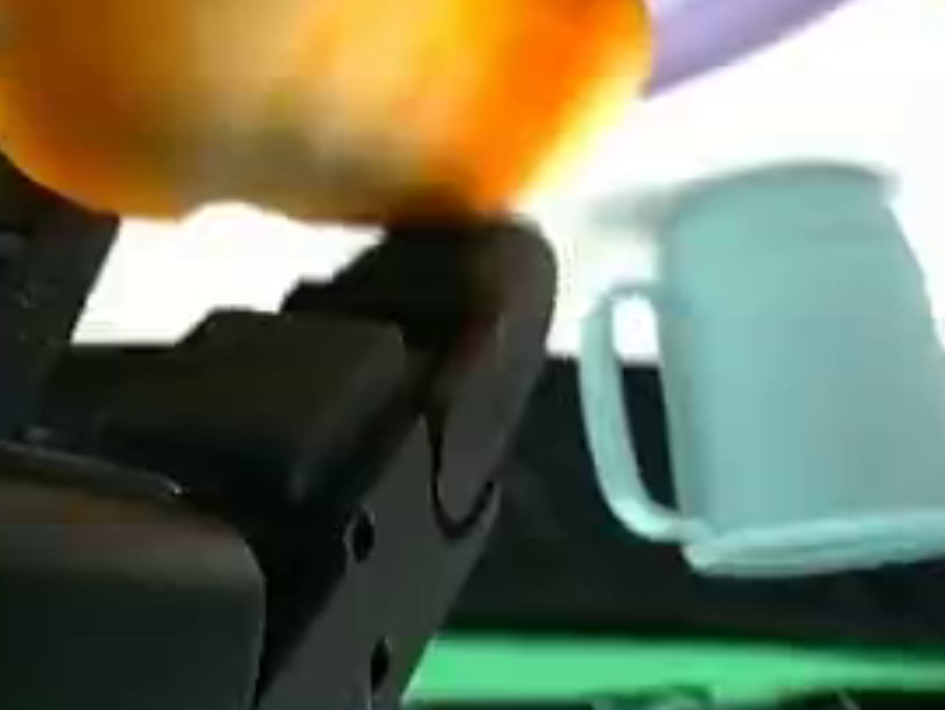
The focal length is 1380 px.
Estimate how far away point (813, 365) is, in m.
0.341
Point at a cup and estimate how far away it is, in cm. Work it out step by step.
Position in the image: (820, 431)
Opposite edges: (585, 429), (935, 341)
Apparent span = sqrt((935 - 585)^2 + (429 - 341)^2) = 361 px
True span ≈ 9.2 cm
Distance from the camera = focal length * true span / apparent span = 1380 * 9.2 / 361 = 35.2 cm
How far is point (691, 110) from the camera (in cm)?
33.2
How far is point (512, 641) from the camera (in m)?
0.785
